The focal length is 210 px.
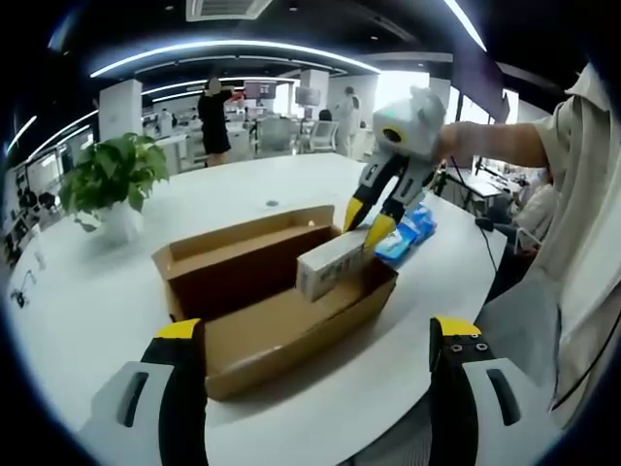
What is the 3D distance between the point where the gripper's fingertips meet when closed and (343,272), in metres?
0.116

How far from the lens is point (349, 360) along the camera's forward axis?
241 millimetres

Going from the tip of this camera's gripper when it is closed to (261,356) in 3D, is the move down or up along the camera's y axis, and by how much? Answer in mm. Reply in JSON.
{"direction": "down", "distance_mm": 66}

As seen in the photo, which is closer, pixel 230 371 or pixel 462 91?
pixel 230 371

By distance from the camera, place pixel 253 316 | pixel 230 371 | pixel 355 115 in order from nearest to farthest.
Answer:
pixel 230 371 < pixel 253 316 < pixel 355 115

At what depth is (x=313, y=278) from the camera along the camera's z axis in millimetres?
202

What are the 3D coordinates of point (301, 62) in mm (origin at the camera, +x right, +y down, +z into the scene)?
(-459, -4643, 4216)

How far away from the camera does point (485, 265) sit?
0.423 metres

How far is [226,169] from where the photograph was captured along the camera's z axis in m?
0.917

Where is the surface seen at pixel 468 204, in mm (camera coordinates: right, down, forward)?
(1563, -283, 1705)

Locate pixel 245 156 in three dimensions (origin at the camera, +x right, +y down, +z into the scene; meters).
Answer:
(-1.109, -1.151, 2.880)

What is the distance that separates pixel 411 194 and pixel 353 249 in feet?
0.310

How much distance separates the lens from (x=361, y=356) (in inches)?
9.66

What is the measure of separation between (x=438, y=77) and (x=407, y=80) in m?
0.872

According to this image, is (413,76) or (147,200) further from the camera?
(413,76)

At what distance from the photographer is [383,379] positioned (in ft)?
0.702

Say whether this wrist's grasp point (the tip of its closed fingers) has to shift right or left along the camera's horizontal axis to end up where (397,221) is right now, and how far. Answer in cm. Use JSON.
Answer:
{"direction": "right", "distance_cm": 9.4}

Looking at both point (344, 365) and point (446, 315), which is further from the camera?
point (446, 315)

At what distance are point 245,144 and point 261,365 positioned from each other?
318.9cm

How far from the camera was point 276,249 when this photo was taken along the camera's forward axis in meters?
0.315

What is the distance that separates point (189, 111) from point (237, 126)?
10.896 feet

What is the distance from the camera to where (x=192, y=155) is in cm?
243.2

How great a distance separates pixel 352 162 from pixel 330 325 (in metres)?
1.079

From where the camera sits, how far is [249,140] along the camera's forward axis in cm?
283.8

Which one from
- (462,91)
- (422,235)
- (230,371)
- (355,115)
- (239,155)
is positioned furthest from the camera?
(355,115)

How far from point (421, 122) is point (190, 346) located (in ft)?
0.835

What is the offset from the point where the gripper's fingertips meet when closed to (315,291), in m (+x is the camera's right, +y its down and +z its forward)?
(0.000, 0.015, 0.091)
